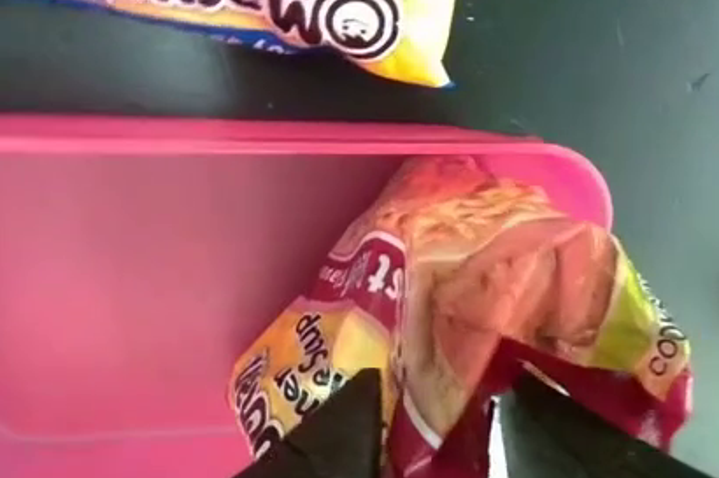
**gripper pushed 6 inches where it points... still short of the pink rectangular plastic bin at 106,268?
[A] Yes
[B] No**
B

**You're looking through the wrist camera. How would you move to aim straight at the crumpled red-pink plastic ramen packet at 455,323?
[A] 0.1 inches to the left, 0.8 inches up
[B] 0.1 inches to the left, 0.8 inches down**
A

**how far is the pink rectangular plastic bin at 106,268 off the gripper centerline, left or right?
[A] 4.3 inches to the right
[B] 4.3 inches to the left**
B

